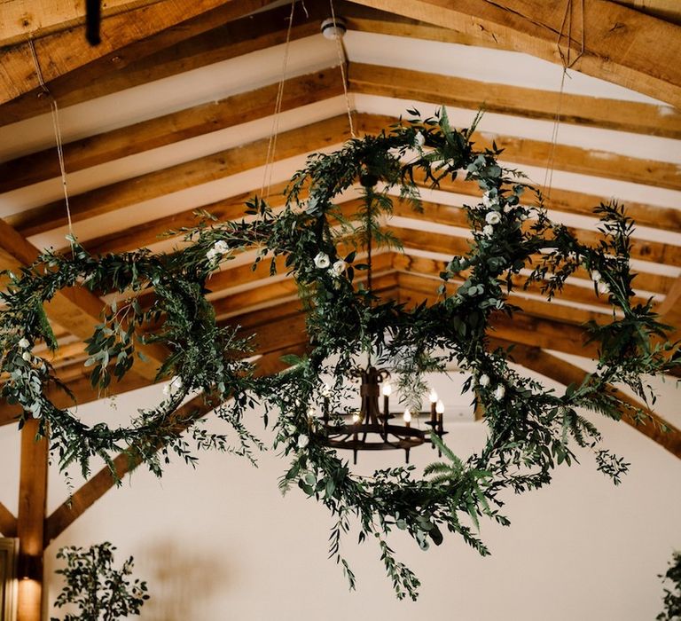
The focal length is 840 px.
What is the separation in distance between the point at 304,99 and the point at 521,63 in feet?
3.84

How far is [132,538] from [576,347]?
4.27 metres

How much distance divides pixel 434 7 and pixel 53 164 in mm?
2286

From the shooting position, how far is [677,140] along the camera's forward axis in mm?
4039

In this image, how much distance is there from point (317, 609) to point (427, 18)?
19.0 feet

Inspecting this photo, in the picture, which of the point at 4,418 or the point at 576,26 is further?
the point at 4,418

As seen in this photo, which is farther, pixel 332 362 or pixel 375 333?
pixel 332 362

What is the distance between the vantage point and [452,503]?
2.08m

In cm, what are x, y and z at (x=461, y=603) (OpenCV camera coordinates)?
(103, 250, 716)

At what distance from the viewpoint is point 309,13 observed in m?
3.87

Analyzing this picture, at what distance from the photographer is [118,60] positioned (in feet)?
10.3

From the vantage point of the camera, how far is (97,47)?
9.19 feet

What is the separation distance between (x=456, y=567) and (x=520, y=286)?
2.54 meters

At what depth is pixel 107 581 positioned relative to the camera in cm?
705

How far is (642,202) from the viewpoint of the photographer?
15.5 ft

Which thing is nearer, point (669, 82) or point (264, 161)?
point (669, 82)

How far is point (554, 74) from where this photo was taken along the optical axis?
12.6 feet

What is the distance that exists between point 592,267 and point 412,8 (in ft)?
3.52

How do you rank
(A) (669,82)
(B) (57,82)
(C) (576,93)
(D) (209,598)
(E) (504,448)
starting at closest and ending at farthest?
(E) (504,448) < (A) (669,82) < (B) (57,82) < (C) (576,93) < (D) (209,598)

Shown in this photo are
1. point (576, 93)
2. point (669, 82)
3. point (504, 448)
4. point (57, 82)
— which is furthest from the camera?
point (576, 93)

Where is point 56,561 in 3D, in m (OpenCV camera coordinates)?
(-2.57, 2.27, 7.60)

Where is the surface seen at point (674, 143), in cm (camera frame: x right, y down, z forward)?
(162, -81, 407)

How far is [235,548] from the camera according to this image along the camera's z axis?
24.5ft
